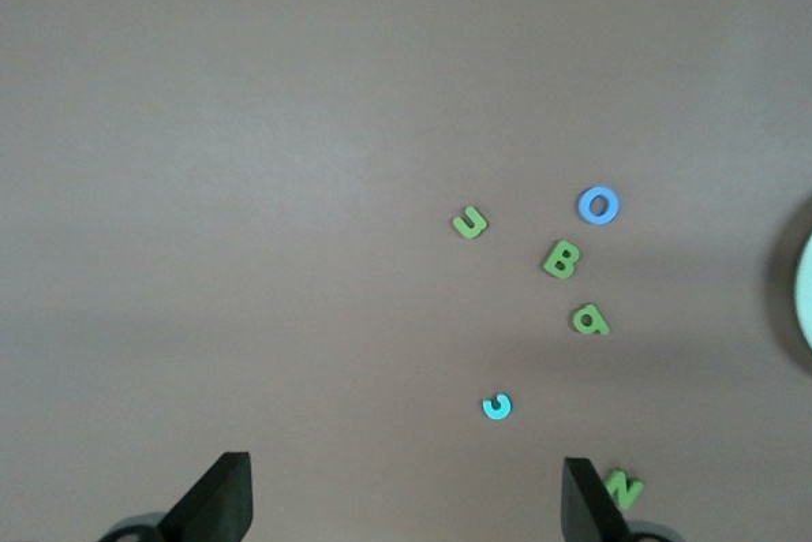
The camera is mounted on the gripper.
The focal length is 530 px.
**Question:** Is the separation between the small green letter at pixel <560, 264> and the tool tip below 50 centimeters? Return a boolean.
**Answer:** True

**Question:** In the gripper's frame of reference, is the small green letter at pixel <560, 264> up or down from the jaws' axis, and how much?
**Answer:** 5.1 centimeters up

